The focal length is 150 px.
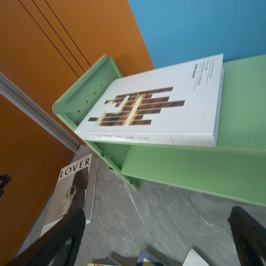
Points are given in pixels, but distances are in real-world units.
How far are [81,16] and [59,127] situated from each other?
0.560 metres

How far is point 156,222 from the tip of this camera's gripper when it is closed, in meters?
0.386

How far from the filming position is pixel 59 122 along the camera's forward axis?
82.4 cm

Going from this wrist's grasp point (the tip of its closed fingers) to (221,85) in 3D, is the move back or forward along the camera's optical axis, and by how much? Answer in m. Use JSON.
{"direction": "forward", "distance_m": 0.126}

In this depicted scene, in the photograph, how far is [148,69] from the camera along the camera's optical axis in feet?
1.477

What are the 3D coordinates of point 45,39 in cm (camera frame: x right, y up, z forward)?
(-25.8, 26.5, 49.2)

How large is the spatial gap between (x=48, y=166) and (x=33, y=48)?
504 mm

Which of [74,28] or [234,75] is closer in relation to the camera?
[234,75]

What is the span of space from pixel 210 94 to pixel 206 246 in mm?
334

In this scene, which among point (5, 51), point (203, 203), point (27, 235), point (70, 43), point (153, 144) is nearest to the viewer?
point (153, 144)

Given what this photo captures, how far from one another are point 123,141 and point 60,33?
388mm

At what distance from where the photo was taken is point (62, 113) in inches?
12.25

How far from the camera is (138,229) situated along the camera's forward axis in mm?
442

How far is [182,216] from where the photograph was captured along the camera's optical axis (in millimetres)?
398

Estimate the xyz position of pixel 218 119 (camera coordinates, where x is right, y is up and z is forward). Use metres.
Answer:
(0.117, 0.017, 0.187)

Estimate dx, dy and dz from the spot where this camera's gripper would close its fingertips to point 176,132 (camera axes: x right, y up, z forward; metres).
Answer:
(0.043, 0.049, 0.095)

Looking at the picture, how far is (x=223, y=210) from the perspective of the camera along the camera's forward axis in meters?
0.354

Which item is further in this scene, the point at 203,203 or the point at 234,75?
the point at 203,203

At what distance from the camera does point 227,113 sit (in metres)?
0.197

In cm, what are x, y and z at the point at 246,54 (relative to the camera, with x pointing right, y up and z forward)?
(28.6, 18.4, 32.8)

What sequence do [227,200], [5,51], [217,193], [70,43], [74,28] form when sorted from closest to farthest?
[217,193] → [227,200] → [74,28] → [70,43] → [5,51]

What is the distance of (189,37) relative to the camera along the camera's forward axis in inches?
13.74

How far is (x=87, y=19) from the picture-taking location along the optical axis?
1.326 ft

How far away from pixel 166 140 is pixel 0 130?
738mm

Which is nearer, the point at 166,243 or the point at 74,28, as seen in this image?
the point at 166,243

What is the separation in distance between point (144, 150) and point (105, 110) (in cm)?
17.5

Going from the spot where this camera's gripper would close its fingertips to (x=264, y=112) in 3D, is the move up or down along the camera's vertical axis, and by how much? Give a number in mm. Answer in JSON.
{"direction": "up", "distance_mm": 73}
